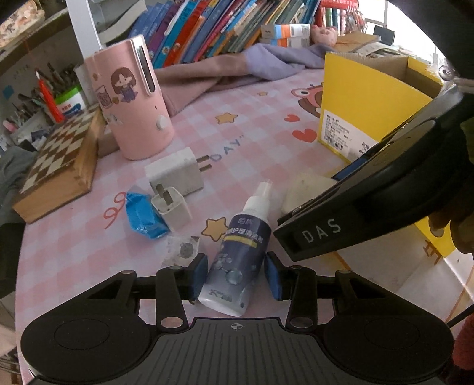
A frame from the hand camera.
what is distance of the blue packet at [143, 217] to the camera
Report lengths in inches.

Somewhere near 7.2 in.

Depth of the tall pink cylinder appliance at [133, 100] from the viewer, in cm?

It's roughly 22.4 cm from the lens.

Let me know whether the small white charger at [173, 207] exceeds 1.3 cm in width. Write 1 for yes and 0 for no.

1

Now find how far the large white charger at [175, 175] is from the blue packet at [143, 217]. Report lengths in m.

~0.052 m

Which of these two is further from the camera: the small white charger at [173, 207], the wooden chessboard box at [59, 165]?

The farther one is the wooden chessboard box.

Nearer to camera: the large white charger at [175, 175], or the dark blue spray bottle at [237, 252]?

That's the dark blue spray bottle.

